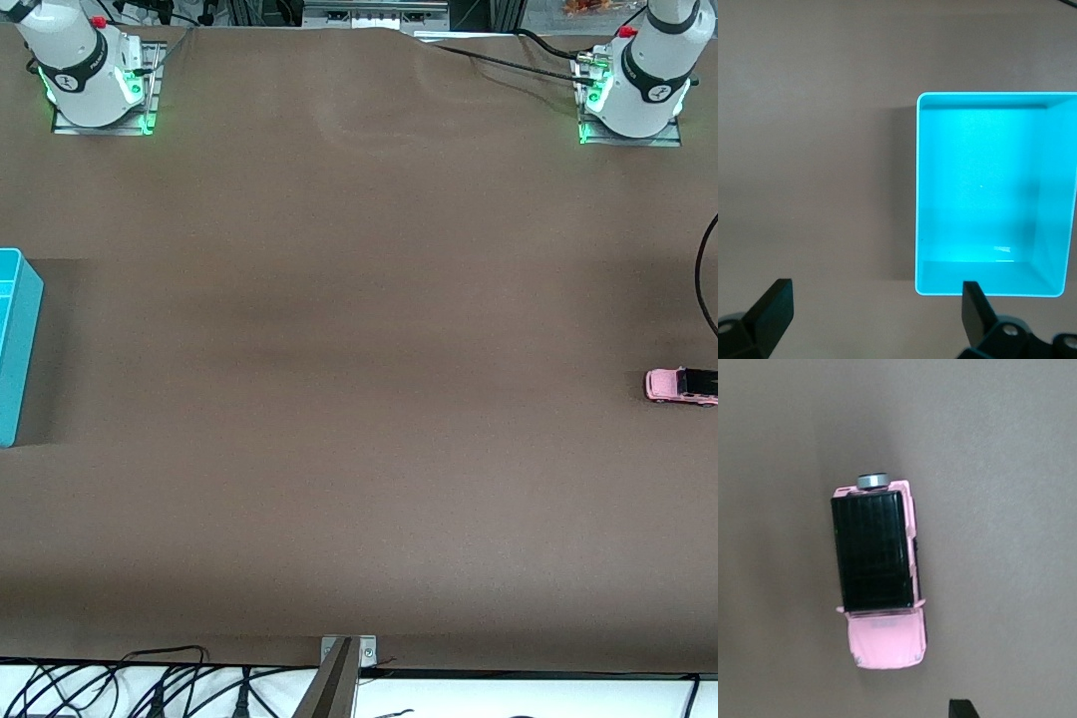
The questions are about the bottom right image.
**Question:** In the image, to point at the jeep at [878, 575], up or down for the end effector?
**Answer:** I'd say up.

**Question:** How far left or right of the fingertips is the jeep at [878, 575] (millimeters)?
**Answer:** For the jeep at [878, 575]: 27 millimetres to the right.

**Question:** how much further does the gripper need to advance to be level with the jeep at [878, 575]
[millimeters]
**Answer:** Looks like 95 millimetres.

